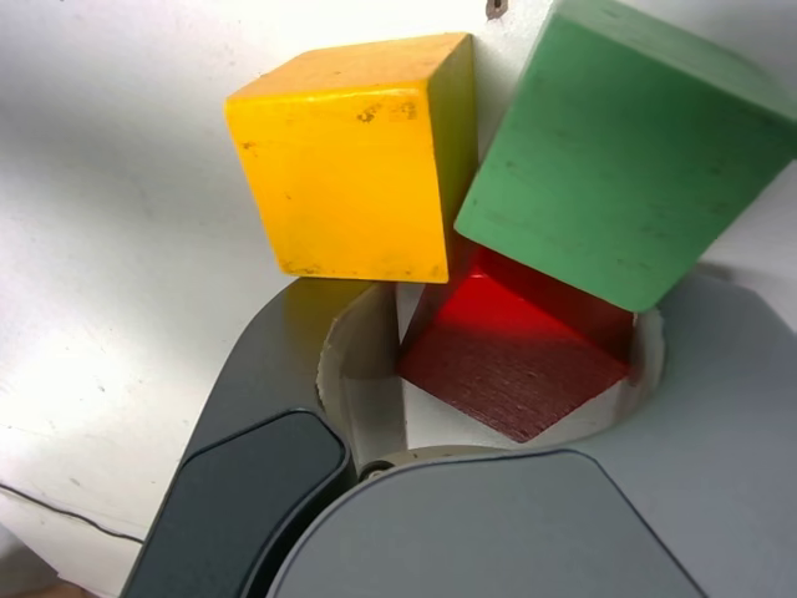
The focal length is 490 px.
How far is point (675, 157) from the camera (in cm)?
6.8
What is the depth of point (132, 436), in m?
0.30
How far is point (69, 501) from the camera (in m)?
0.42
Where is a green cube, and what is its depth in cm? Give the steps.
Location: (640, 136)
Edges: (511, 105), (741, 210)
Apparent size = sqrt((741 - 511)^2 + (210 - 105)^2) = 253 px
True size: about 3.6 cm
Distance from the camera = focal length * true size / apparent size = 490 * 3.6 / 253 = 7.0 cm
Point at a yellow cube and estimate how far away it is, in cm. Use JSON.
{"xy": [355, 136], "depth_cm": 8.1}
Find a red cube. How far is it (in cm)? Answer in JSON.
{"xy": [518, 348], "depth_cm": 10.4}
